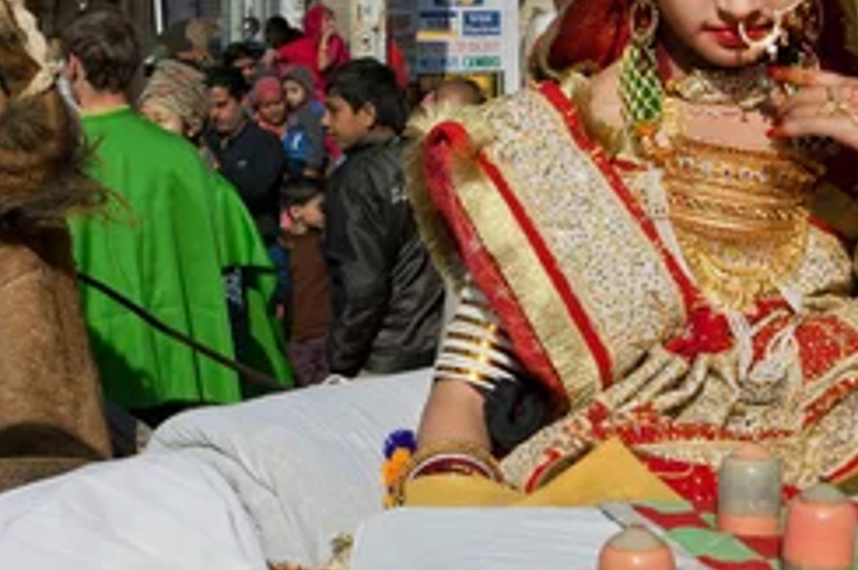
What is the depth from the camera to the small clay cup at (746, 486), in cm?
256.3
